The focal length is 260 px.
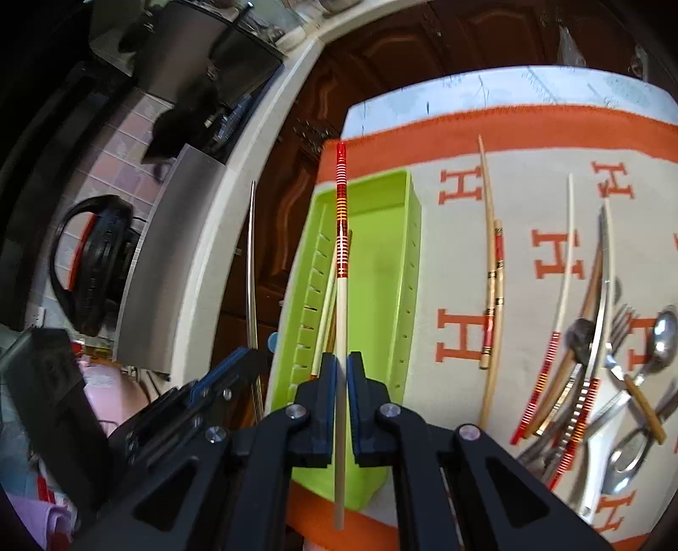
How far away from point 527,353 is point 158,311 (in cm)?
42.4

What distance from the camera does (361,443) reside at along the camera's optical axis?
0.067 m

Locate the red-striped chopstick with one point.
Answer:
(340,271)

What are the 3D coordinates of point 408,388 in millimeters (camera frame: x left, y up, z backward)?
(-59, -83, -205)

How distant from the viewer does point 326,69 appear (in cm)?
53.9

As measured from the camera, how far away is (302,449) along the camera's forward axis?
65 millimetres

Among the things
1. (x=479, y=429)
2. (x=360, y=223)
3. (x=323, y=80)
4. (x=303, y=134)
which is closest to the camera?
(x=479, y=429)

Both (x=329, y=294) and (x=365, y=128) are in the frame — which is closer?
(x=329, y=294)

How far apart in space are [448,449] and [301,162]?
531 millimetres

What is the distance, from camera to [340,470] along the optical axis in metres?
0.112

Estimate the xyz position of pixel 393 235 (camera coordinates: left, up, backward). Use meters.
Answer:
(-0.055, 0.058, -0.257)

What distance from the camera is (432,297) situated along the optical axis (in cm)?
21.7

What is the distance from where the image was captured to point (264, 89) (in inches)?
18.88

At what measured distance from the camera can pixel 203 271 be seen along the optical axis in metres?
0.306

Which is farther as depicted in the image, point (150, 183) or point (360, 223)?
point (150, 183)

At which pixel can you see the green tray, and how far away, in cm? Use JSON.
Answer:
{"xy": [382, 271], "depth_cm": 25.3}

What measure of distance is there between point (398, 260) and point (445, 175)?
0.109 metres

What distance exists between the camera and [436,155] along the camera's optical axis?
0.822ft

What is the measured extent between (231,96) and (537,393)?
0.869 m
